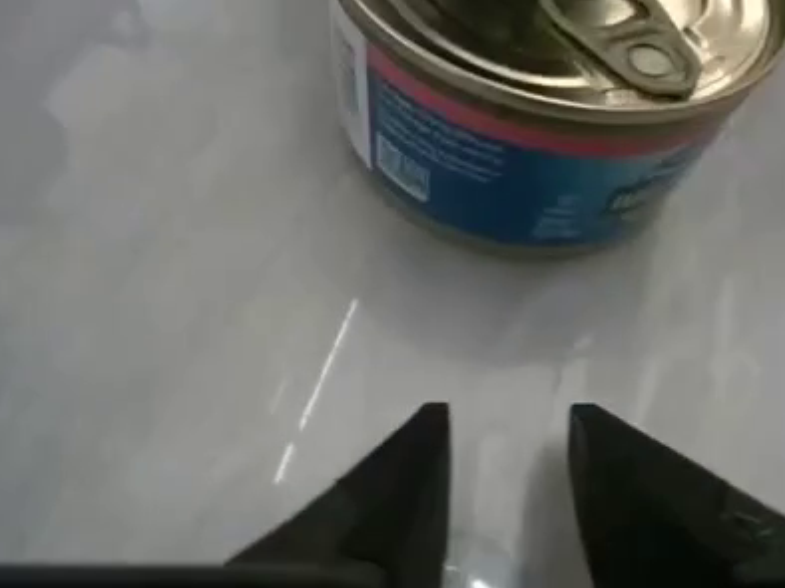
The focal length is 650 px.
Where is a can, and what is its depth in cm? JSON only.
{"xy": [550, 70], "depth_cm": 9.7}
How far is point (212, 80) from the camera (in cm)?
14.5
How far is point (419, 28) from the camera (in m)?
0.097
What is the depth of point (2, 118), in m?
0.132
